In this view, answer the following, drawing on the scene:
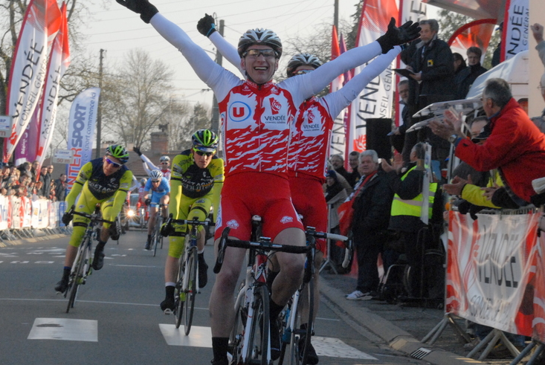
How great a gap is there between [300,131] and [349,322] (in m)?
4.35

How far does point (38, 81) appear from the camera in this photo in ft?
107

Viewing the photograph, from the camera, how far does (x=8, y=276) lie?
15.2 metres

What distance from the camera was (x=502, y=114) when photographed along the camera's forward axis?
805cm

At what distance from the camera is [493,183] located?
911 centimetres

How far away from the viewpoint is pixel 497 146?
7864 mm

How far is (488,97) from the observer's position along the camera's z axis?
8220 mm

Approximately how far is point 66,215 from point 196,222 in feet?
7.44

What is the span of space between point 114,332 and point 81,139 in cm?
3224

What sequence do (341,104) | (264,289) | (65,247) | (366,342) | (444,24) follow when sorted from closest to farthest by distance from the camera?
(264,289), (341,104), (366,342), (65,247), (444,24)

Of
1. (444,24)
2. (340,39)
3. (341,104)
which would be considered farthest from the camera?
(444,24)

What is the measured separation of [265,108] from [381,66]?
147cm

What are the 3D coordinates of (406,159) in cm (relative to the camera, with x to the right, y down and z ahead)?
(194, -33, 1435)

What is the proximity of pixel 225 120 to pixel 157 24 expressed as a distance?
0.74m

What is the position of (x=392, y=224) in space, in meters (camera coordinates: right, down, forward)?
(1.51, 0.54, 12.51)

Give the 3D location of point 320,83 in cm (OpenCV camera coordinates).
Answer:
(30, -63, 628)

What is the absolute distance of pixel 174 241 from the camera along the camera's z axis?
10674mm

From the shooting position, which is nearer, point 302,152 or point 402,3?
point 302,152

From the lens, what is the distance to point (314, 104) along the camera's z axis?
8.01 metres

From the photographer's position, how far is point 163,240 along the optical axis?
2777 cm

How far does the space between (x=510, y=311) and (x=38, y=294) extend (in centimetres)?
687

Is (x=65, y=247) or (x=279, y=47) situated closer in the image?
(x=279, y=47)

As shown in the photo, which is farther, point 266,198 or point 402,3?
point 402,3
